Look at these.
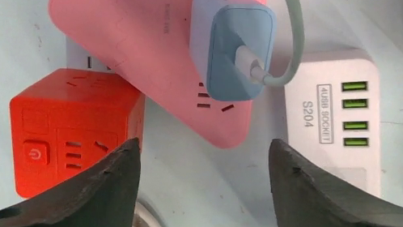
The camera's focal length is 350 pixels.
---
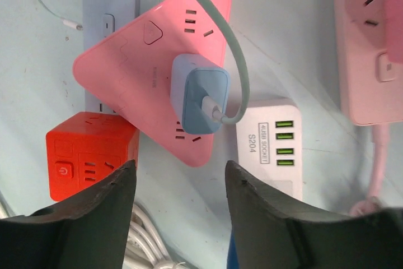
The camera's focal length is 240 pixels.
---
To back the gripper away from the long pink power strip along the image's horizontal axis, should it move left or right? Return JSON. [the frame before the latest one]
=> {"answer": "right"}
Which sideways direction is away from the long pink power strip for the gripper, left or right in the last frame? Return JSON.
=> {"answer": "right"}
